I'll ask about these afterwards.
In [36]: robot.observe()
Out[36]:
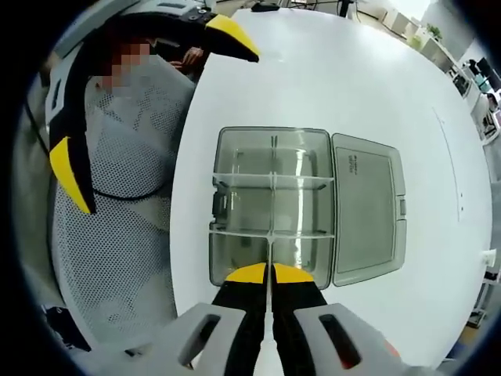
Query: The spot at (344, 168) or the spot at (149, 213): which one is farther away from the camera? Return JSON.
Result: {"result": "spot at (149, 213)"}
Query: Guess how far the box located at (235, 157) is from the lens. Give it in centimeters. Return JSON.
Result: {"result_cm": 20.3}
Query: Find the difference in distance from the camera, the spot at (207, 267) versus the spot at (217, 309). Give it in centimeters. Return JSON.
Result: {"result_cm": 12.9}
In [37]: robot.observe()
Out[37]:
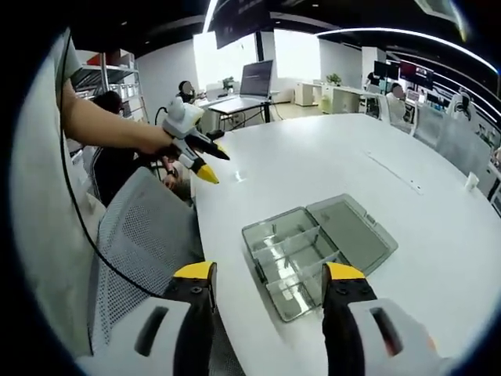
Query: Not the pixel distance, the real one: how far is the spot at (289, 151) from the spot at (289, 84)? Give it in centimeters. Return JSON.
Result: {"result_cm": 424.7}
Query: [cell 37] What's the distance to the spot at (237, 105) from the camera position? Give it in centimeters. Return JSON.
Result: {"result_cm": 80.9}
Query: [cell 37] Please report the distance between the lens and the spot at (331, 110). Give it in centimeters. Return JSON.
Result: {"result_cm": 327.3}
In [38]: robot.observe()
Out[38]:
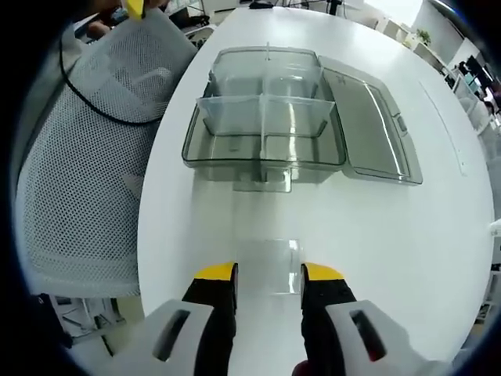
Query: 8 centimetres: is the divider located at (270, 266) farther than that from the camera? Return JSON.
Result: {"result": true}
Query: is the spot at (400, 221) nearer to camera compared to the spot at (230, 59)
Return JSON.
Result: {"result": true}
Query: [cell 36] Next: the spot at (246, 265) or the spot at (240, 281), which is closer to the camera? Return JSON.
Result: {"result": "spot at (240, 281)"}
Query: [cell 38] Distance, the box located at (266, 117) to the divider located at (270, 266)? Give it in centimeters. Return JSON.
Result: {"result_cm": 12.8}
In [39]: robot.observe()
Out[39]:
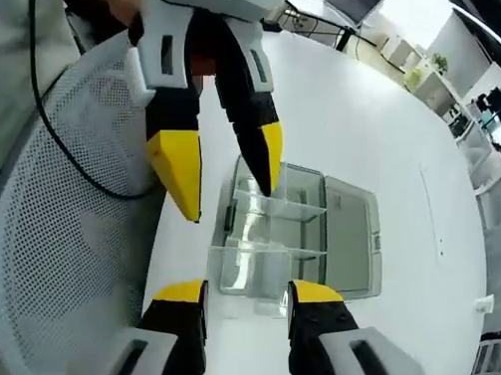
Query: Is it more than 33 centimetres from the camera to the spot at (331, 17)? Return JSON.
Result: {"result": true}
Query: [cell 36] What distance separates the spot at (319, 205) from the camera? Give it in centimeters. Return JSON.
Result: {"result_cm": 18.3}
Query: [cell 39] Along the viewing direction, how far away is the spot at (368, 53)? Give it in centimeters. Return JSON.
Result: {"result_cm": 276.9}
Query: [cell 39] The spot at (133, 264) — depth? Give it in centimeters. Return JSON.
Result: {"result_cm": 22.0}
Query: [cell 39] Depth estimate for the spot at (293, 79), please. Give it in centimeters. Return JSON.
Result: {"result_cm": 43.8}
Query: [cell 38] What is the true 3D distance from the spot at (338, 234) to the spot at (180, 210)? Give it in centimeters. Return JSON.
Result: {"result_cm": 14.7}
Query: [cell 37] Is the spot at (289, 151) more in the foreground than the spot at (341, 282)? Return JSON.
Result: {"result": false}
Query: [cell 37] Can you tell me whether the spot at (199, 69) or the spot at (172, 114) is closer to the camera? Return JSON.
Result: {"result": "spot at (172, 114)"}
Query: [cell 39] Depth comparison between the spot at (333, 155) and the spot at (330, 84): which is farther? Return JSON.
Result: {"result": "spot at (330, 84)"}
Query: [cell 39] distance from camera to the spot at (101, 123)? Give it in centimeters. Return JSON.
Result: {"result_cm": 18.1}
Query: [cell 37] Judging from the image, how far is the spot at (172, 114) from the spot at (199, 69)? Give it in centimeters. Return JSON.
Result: {"result_cm": 390.5}
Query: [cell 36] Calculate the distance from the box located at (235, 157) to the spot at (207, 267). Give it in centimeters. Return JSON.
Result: {"result_cm": 14.4}
